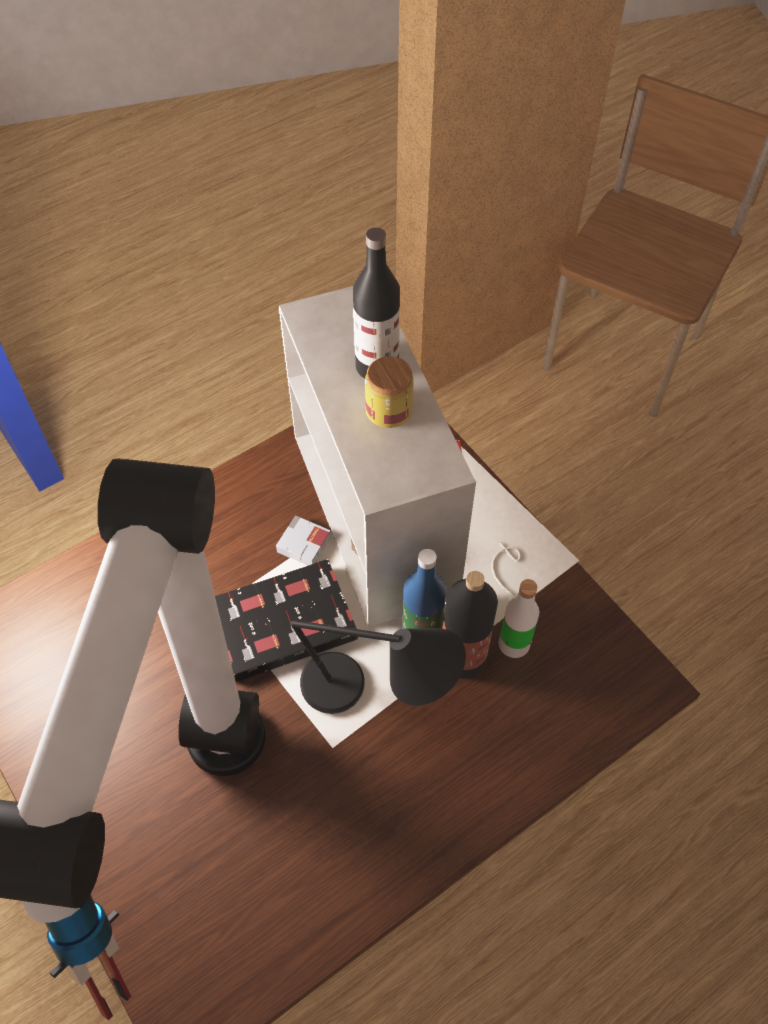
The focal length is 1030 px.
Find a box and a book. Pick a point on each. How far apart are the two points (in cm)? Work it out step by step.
Box: at (303, 541), depth ≈ 204.9 cm
Book: at (271, 614), depth ≈ 195.4 cm
Gap across the image ≈ 14.7 cm
Depth gap = 204.9 - 195.4 = 9.5 cm
Total distance = √(gap across the image² + depth gap²) = √(14.7² + 9.5²) = 17.5 cm
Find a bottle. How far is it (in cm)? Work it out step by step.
Pixel: (424, 595)
Opposite edges: (404, 588), (446, 590)
Size in the image = √((446 - 404)² + (590 - 588)²) = 42 px
Actual size ≈ 7.4 cm
Depth = focal length × actual size / size in the image = 1030 × 7.4 / 42 = 181.5 cm
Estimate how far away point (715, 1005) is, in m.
2.38
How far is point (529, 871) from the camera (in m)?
2.54
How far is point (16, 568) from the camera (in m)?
3.00
